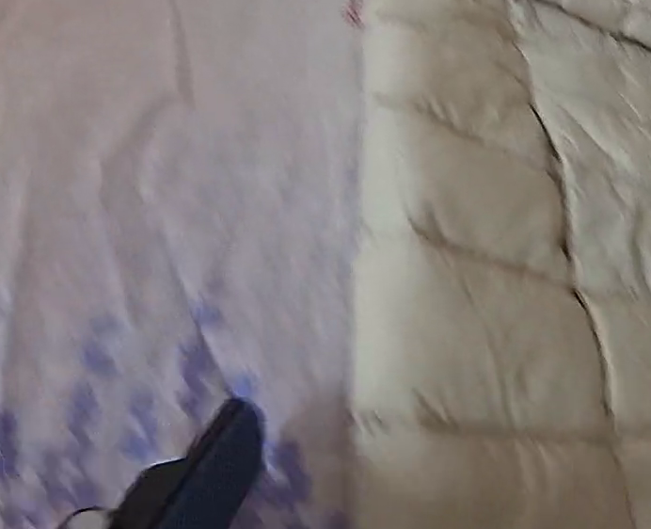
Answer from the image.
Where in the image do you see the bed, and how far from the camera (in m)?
(16,79), 0.149 meters

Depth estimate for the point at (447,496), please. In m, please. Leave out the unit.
0.118

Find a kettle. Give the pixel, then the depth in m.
No kettle visible

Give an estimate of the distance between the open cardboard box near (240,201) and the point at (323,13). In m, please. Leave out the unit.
Not in frame

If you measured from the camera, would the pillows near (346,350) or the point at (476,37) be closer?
Pillows not visible

